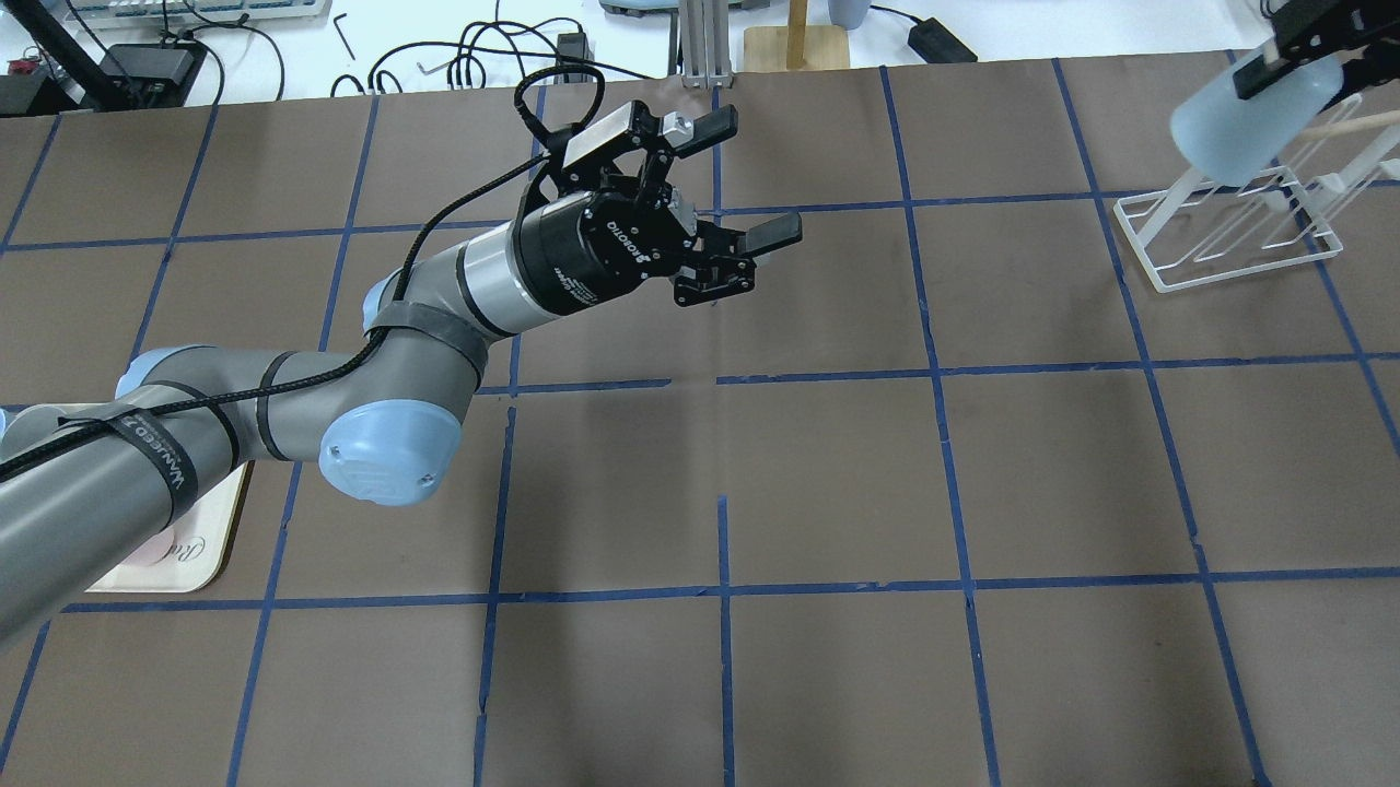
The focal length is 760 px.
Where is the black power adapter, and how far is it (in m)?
(133, 75), 1.213 m
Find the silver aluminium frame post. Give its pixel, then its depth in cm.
(706, 24), 97.0 cm
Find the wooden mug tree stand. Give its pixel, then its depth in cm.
(798, 45), 114.8 cm
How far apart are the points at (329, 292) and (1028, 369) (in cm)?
85.2
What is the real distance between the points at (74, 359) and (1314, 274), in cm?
150.4
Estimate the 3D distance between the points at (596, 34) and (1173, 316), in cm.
93.4
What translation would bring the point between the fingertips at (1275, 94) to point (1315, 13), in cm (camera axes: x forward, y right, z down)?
-8.5, -4.0, -1.5
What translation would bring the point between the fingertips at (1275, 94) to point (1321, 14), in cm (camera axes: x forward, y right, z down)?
-8.9, -3.9, -1.3
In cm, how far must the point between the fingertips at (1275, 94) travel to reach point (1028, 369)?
37.4
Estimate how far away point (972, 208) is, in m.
0.962
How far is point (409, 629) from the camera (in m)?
0.785
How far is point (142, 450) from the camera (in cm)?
41.9
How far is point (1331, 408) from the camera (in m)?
0.833
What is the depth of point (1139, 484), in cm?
80.6
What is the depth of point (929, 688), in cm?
74.0
